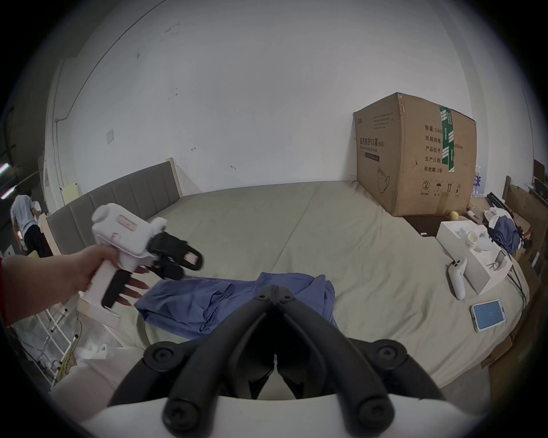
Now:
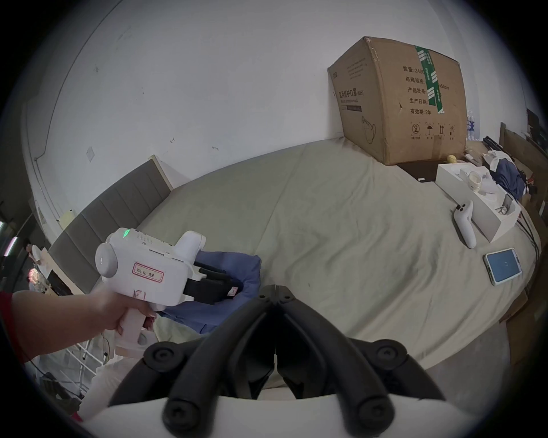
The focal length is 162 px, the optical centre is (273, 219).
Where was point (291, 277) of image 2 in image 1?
hidden
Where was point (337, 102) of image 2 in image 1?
[356, 147]
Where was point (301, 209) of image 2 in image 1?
[312, 247]
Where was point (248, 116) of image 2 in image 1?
[271, 144]
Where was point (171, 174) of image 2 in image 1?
[184, 181]
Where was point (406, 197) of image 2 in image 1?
[408, 249]
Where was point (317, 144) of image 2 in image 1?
[331, 184]
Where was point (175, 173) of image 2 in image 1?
[189, 181]
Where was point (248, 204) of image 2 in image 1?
[260, 232]
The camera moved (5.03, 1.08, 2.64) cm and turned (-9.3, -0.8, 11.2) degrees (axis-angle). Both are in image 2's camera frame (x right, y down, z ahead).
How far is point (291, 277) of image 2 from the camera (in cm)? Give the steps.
In image 1: hidden, so can't triangulate
Estimated depth ≈ 28.6 cm
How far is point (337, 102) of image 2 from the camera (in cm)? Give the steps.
In image 1: (356, 147)
Lens distortion: too large to triangulate
Estimated depth ≈ 84.3 cm
